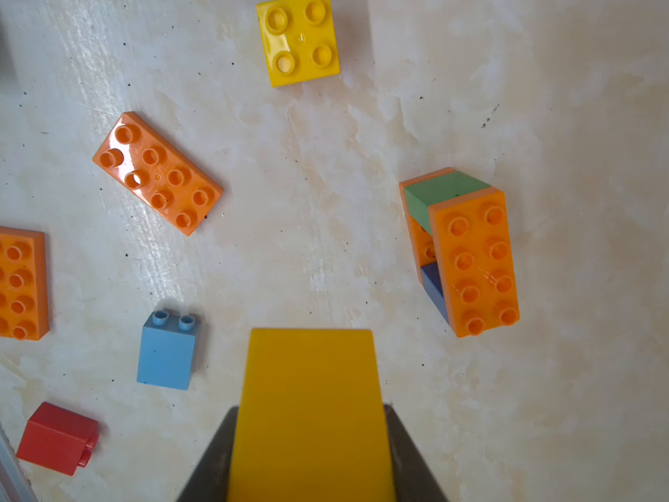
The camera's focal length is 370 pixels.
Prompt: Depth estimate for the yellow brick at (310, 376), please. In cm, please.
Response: Its depth is about 8.3 cm.

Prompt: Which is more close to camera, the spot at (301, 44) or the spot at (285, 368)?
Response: The spot at (285, 368) is closer.

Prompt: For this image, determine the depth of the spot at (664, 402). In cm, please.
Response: Maybe 31.0 cm.

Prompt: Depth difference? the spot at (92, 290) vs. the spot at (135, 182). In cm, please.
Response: 3.0 cm behind.

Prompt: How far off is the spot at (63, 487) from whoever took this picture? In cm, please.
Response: It's roughly 27.0 cm from the lens.

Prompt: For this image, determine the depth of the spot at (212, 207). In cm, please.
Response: The camera is 20.1 cm from the spot at (212, 207).

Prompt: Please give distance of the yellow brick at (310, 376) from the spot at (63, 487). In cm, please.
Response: Best guess: 30.5 cm.

